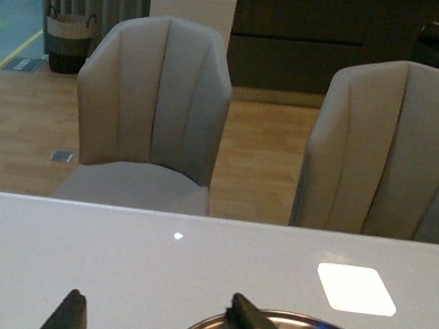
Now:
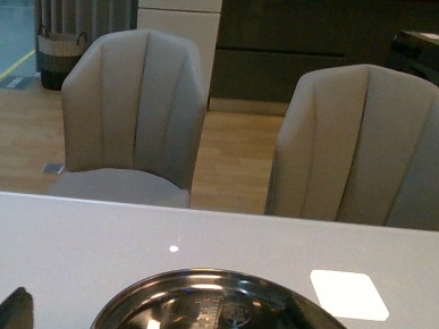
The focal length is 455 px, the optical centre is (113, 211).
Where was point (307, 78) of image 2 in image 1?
[342, 75]
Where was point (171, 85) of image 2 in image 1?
[193, 77]
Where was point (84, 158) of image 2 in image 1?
[98, 151]
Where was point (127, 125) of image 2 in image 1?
[144, 117]
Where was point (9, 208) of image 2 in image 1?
[29, 213]
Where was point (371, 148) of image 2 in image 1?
[406, 150]
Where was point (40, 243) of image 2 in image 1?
[64, 255]
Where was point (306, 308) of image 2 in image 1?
on the gripper
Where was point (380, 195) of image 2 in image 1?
[412, 200]
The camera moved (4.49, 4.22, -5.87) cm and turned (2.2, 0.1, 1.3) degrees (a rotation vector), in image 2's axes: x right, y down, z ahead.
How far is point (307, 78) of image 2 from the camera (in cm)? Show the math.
Match in image 1: (342, 75)
Lens distortion: small
Corrected for the turn = (342, 75) rotated by (-2.2, -0.1, -1.3) degrees = (336, 89)
Shift in x = 336 − 307 = 29 px
Pixels from centre = 336 − 113 = 223 px
Depth = (focal length × move right − pixels from centre × move ahead) / shift = (455 × 4.49 − 223 × (-5.87)) / 29 = (2042.95 − (-1309.01)) / 29 = 3351.96 / 29 = 115.6 cm
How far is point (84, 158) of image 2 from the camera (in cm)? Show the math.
Match in image 1: (98, 151)
Lens distortion: small
Corrected for the turn = (98, 151) rotated by (-2.2, -0.1, -1.3) degrees = (96, 169)
Shift in x = 96 − 84 = 12 px
Pixels from centre = 96 − 113 = -17 px
Depth = (focal length × move right − pixels from centre × move ahead) / shift = (455 × 4.49 − (-17) × (-5.87)) / 12 = (2042.95 − 99.79) / 12 = 1943.16 / 12 = 161.9 cm
